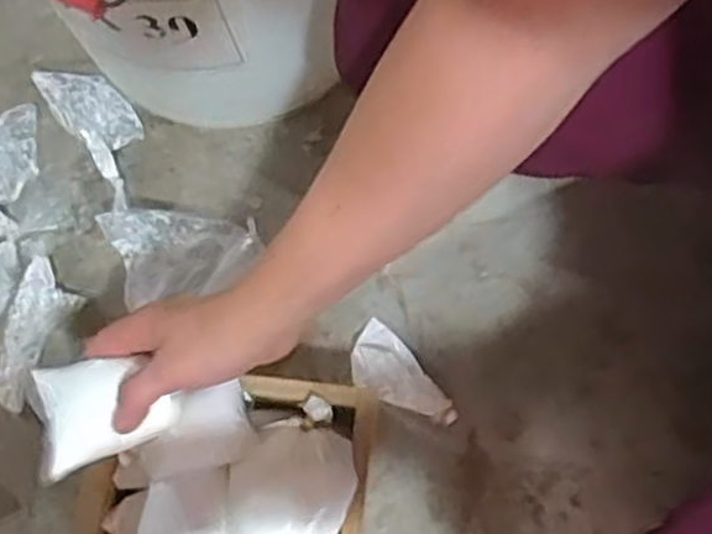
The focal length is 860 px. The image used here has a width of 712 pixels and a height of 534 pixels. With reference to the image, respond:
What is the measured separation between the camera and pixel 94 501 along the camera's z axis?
1.837 ft

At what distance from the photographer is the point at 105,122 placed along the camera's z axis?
0.701 metres

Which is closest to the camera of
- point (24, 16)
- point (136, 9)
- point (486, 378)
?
point (136, 9)

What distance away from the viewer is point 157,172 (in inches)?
27.92

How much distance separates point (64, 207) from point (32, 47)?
156 mm

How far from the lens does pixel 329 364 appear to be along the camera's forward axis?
26.00 inches

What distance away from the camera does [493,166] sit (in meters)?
0.398

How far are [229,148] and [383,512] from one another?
1.041ft

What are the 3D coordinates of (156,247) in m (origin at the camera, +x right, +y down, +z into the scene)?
(-0.155, -0.015, 0.664)

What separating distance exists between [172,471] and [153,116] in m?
0.318

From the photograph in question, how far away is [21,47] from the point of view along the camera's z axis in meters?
0.742

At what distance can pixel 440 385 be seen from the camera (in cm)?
65.3

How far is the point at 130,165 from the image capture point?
707 millimetres

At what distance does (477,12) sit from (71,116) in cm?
44.5

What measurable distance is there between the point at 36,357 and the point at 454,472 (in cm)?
33.1

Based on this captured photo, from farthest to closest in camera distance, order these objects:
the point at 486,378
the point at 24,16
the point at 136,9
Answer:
the point at 24,16 → the point at 486,378 → the point at 136,9

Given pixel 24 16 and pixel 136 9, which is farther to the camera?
pixel 24 16

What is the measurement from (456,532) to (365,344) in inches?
5.99

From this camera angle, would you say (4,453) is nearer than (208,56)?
No

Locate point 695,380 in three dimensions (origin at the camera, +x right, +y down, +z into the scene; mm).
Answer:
(254, 85, 646)

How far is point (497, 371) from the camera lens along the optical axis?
2.146ft

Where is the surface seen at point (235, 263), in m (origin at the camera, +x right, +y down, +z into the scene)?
(-0.089, -0.002, 0.634)

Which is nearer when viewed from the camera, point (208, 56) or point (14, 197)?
point (208, 56)
